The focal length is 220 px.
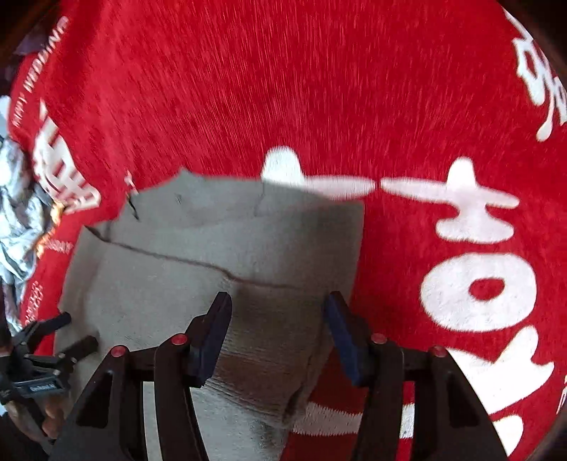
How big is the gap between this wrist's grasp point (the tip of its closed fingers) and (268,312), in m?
0.009

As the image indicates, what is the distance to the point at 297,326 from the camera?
11.7cm

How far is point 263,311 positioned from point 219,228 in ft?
0.279

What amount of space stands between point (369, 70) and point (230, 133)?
0.452 ft

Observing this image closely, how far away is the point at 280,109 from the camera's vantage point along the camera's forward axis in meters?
0.162

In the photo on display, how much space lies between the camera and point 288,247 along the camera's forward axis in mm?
149

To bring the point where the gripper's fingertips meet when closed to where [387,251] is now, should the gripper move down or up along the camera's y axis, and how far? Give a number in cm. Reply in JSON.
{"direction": "up", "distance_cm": 2.9}

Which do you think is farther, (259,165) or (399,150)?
(259,165)

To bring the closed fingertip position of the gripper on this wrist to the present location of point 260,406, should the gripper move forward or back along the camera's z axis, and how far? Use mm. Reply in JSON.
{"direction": "back", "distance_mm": 34}

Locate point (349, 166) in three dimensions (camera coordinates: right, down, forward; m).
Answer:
(0.067, -0.071, 0.190)

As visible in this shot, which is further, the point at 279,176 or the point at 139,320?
the point at 279,176

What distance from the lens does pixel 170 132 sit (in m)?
0.197

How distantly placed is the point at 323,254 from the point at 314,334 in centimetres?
5.1

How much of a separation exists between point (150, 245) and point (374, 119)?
0.816ft

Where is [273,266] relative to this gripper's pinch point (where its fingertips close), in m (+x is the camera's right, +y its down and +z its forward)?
(-0.004, -0.021, 0.016)

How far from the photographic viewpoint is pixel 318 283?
0.420 feet

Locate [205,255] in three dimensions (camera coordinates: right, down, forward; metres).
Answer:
(-0.059, 0.011, 0.171)

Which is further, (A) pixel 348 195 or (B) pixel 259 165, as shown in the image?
(B) pixel 259 165

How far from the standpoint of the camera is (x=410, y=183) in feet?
0.556

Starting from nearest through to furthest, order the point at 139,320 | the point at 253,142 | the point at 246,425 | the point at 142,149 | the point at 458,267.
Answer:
the point at 246,425 < the point at 458,267 < the point at 139,320 < the point at 253,142 < the point at 142,149

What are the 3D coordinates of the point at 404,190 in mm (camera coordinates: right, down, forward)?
(111, -46, 167)

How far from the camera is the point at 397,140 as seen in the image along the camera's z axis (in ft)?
0.523

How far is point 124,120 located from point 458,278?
1.234 ft

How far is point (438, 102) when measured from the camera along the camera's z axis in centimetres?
11.4

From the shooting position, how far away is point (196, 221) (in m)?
0.203

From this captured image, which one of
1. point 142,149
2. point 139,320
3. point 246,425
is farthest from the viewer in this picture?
point 142,149

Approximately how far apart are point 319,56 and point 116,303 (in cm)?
28.9
